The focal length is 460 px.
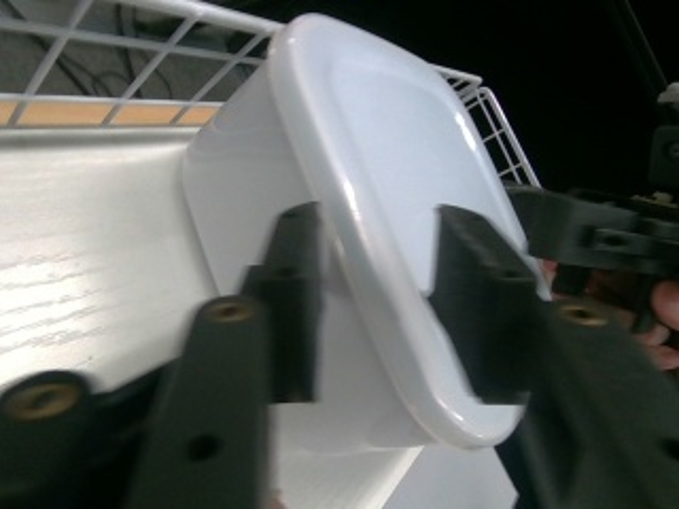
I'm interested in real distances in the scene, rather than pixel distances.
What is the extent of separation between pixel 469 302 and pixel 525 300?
0.014 m

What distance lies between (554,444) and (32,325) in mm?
292

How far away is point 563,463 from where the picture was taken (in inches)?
2.51

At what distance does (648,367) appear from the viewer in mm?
62

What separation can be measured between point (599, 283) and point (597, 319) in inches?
7.95

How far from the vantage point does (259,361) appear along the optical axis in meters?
0.064

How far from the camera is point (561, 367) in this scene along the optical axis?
65 millimetres

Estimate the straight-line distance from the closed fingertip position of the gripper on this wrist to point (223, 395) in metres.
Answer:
0.058

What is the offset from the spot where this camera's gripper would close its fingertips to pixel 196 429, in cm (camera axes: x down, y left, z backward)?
(2.5, 2.3, 5.5)

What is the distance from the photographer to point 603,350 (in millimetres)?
66

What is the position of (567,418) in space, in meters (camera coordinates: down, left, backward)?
(0.022, -0.031, -0.062)

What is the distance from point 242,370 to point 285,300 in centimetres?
2.3

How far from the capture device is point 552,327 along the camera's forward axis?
0.071m

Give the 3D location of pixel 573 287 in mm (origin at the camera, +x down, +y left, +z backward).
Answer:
(17, -125, -242)

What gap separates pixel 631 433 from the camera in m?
0.052

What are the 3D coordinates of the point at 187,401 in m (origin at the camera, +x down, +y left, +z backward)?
(0.018, 0.019, -0.057)

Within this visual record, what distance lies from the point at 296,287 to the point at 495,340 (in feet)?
0.127

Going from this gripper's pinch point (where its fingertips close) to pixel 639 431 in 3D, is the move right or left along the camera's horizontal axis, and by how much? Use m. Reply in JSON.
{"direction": "right", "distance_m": 0.028}

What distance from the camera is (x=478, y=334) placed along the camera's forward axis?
0.297 feet

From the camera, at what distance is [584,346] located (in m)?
0.066

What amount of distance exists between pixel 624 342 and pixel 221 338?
0.061 metres
